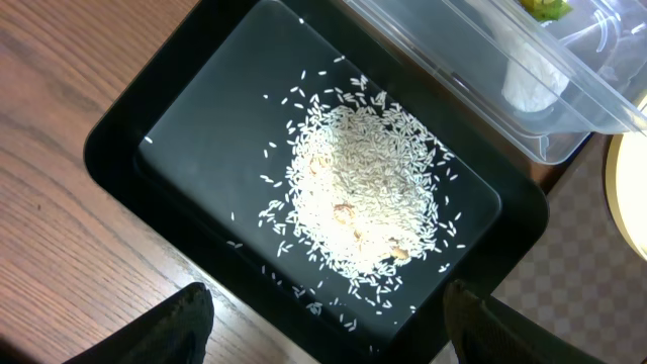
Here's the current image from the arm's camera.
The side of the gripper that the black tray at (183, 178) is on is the left.
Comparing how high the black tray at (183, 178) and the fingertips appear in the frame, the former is higher.
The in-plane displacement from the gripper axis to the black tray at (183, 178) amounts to 4.2 inches to the left and 1.3 inches down.
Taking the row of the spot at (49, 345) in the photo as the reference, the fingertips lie above it.
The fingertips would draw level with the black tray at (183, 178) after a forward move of 6.0 inches.
